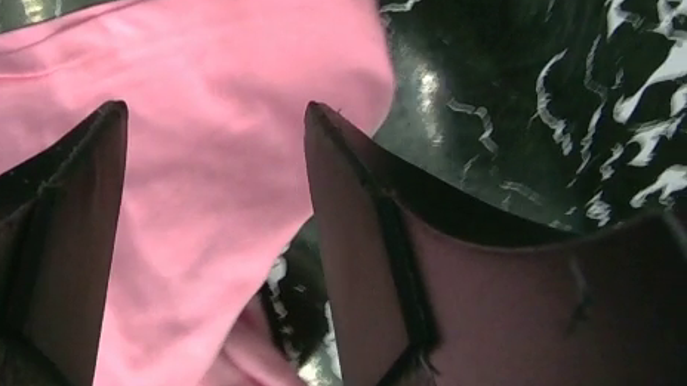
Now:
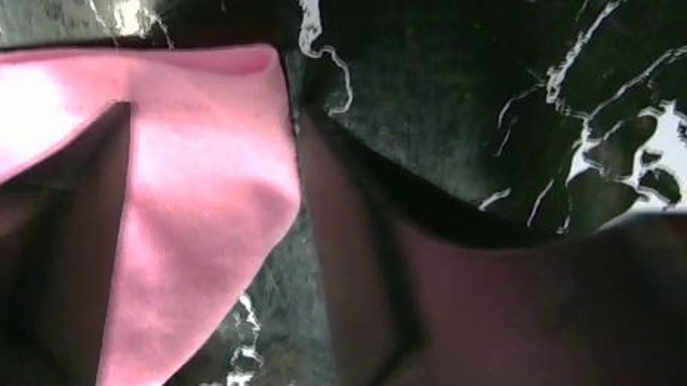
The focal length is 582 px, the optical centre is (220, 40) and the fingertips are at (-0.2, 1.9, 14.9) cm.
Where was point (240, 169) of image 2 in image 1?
[345, 54]
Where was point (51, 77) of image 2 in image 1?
[199, 1]
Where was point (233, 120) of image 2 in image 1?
[336, 12]
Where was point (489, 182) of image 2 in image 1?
[544, 47]
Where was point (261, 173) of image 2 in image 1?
[362, 56]
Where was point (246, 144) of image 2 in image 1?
[348, 31]
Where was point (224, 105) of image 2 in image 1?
[328, 0]
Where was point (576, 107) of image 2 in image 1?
out of view
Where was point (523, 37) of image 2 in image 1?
out of view
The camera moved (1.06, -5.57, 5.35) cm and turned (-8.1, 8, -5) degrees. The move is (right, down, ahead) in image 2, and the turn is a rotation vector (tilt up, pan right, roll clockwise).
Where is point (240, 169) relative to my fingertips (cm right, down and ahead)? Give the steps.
In image 1: (345, 54)
Lens distortion: small
Without the rotation = (345, 54) rotated by (8.1, -8, 5) degrees = (264, -21)
Parallax in y = -21 - 169 = -190 px
Pixels from centre = -21 - 40 = -61 px
Depth = (focal length * move down - pixels from centre * move ahead) / parallax = (582 * (-5.57) - (-61) * 5.35) / (-190) = (-3241.74 - (-326.35)) / (-190) = -2915.39 / (-190) = 15.3 cm
Right of the camera = (x - centre x) * depth / focal length = (240 - 220) * 15.3 / 582 = 0.5 cm
Down from the camera = (y - centre y) * depth / focal length = (169 - 40) * 15.3 / 582 = 3.4 cm
Offset = (right, down, depth) - fingertips = (0.5, 3.4, 15.3) - (-0.2, 1.9, 14.9) = (0.7, 1.5, 0.4) cm
If I closed now, would that point be between the fingertips? maybe
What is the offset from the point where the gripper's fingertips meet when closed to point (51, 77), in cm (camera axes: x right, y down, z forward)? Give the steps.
In image 1: (199, 1)
Lens distortion: small
Without the rotation = (199, 1) rotated by (8.1, -8, 5) degrees = (123, -90)
Parallax in y = -90 - 77 = -167 px
Pixels from centre = -90 - 40 = -130 px
Depth = (focal length * move down - pixels from centre * move ahead) / parallax = (582 * (-5.57) - (-130) * 5.35) / (-167) = (-3241.74 - (-695.5)) / (-167) = -2546.24 / (-167) = 15.2 cm
Right of the camera = (x - centre x) * depth / focal length = (51 - 220) * 15.2 / 582 = -4.4 cm
Down from the camera = (y - centre y) * depth / focal length = (77 - 40) * 15.2 / 582 = 1.0 cm
Offset = (right, down, depth) - fingertips = (-4.4, 1.0, 15.2) - (-0.2, 1.9, 14.9) = (-4.2, -0.9, 0.3) cm
If I closed now, would that point be between the fingertips? maybe
